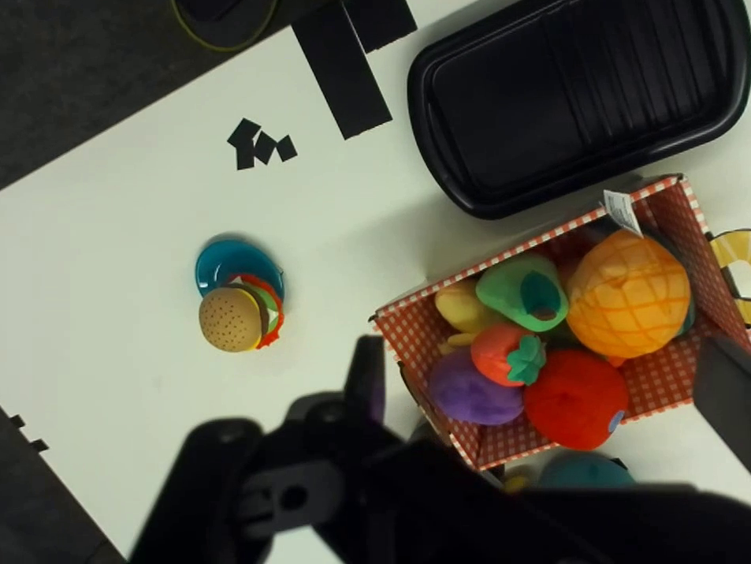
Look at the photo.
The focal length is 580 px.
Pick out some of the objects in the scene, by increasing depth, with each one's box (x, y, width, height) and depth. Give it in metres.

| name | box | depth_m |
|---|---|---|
| yellow plush toy | [566, 230, 125, 128] | 0.395 |
| green plush toy | [476, 254, 92, 78] | 0.426 |
| red plush toy | [470, 323, 75, 64] | 0.432 |
| red plush toy | [524, 349, 105, 101] | 0.436 |
| purple plush toy | [428, 348, 96, 77] | 0.470 |
| black tape strip | [292, 0, 100, 139] | 0.500 |
| yellow plush toy | [434, 278, 70, 77] | 0.504 |
| black tape strip | [276, 135, 21, 27] | 0.547 |
| black tape strip | [227, 118, 34, 29] | 0.547 |
| black tape strip | [253, 132, 24, 32] | 0.550 |
| black tape strip | [235, 141, 20, 29] | 0.557 |
| blue plastic bowl | [195, 239, 90, 62] | 0.601 |

